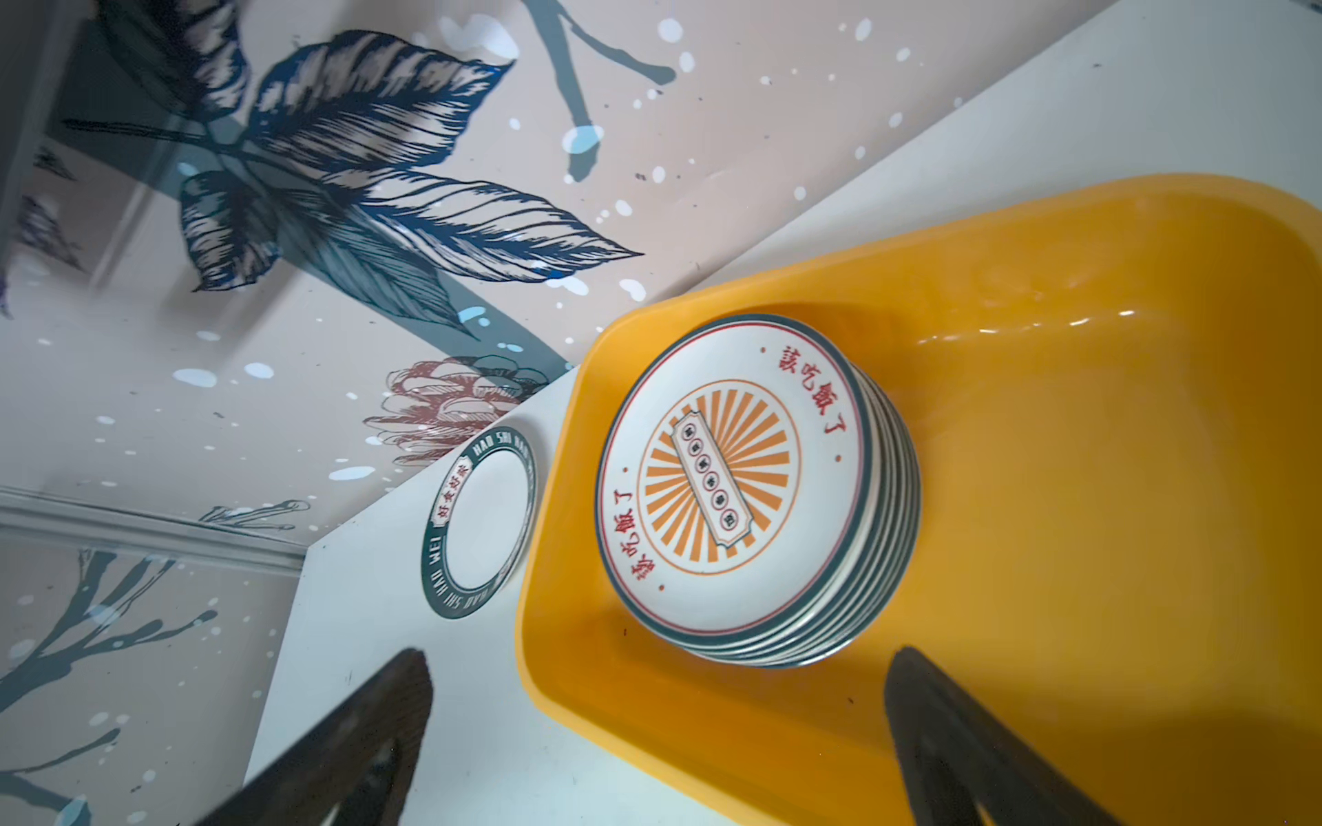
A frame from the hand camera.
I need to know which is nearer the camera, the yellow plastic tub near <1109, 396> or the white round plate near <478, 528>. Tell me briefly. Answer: The yellow plastic tub, I think.
